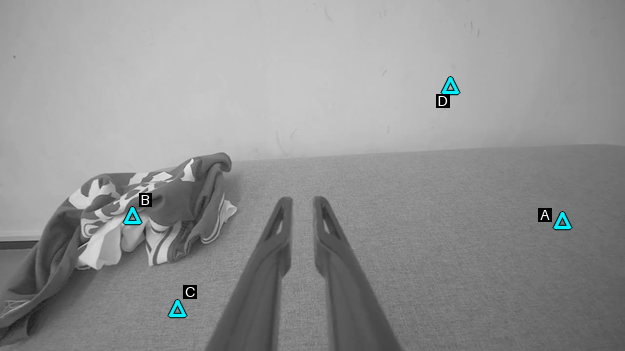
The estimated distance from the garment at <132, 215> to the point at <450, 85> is 625mm.
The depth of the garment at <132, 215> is 264mm.
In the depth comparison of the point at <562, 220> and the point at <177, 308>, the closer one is the point at <177, 308>.
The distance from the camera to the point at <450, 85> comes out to 535mm.
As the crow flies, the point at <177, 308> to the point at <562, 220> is 447mm.
